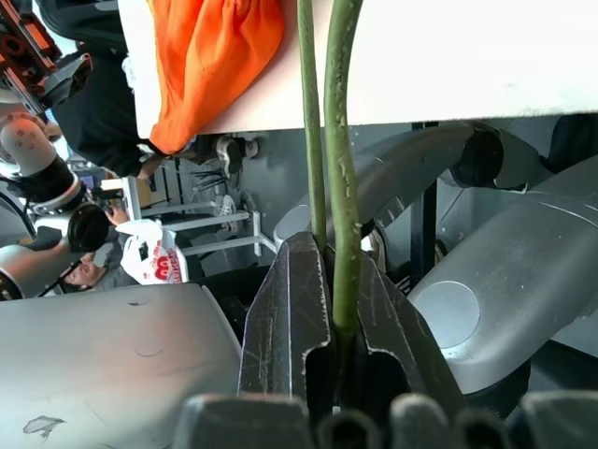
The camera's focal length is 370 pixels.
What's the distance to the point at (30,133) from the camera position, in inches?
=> Looks like 14.0 inches.
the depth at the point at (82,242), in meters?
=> Depth: 0.411 meters.
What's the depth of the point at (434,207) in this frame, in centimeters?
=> The point at (434,207) sits about 69.7 centimeters away.
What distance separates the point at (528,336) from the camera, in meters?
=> 0.251 meters from the camera.
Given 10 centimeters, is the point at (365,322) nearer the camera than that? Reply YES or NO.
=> YES
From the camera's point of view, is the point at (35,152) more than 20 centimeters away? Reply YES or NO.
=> YES
